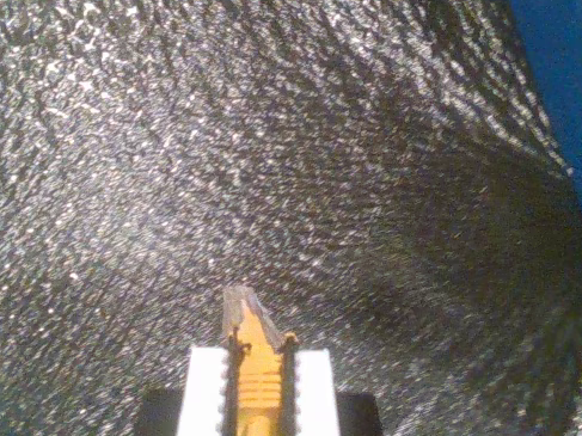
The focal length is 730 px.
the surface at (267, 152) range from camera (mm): 358
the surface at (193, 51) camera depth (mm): 362
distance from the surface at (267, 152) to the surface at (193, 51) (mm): 63
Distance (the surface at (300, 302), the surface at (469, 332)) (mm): 84
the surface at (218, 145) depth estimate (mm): 354
